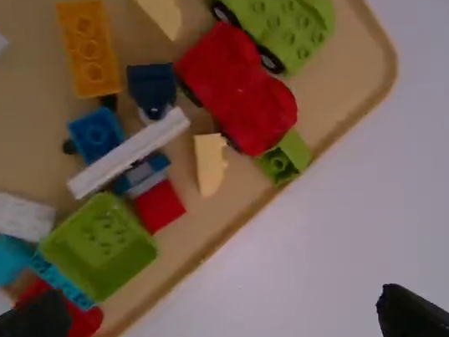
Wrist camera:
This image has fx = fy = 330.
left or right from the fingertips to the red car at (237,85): right
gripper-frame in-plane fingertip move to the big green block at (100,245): left by 0.093 m, then down by 0.075 m
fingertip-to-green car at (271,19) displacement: right by 0.035 m, then up by 0.077 m, then forward by 0.202 m
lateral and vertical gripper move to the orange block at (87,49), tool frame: left by 0.097 m, then up by 0.058 m
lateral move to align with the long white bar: left by 0.068 m
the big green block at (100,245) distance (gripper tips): 0.177 m
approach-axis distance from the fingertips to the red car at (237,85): 0.184 m
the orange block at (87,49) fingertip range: 0.212 m
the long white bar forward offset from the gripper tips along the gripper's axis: 0.148 m
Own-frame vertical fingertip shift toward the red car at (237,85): up
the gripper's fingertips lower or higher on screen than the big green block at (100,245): lower
